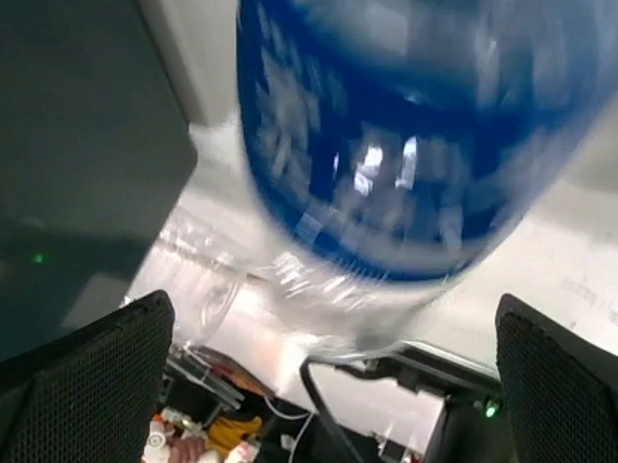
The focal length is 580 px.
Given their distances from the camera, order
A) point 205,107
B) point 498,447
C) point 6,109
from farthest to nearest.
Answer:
point 498,447, point 205,107, point 6,109

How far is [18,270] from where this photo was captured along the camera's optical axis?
0.17m

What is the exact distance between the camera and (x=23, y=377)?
0.304ft

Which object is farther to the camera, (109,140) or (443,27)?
(109,140)

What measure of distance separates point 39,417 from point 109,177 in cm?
11.5

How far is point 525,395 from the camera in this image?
0.12 m

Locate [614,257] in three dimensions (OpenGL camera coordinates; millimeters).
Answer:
(101, -9, -184)

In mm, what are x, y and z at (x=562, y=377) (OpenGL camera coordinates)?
(44, -25, -97)

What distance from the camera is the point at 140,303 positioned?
13.7cm

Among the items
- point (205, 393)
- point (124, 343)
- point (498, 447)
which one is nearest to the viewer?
point (124, 343)

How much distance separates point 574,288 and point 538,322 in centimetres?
11.4

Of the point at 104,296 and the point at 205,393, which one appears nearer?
the point at 104,296

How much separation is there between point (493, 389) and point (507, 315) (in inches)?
9.98

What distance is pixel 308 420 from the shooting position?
3.333 ft

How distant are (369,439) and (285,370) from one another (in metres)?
0.28

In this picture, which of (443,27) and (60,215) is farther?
(60,215)

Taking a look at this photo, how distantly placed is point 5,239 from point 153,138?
7.0cm

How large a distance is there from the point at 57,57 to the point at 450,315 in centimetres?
22.2

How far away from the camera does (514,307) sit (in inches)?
5.10

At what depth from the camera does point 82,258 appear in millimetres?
192

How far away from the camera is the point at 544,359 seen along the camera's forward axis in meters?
0.11

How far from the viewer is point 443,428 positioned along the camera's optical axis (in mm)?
371

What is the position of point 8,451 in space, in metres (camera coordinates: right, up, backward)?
(-0.041, -0.030, -0.082)
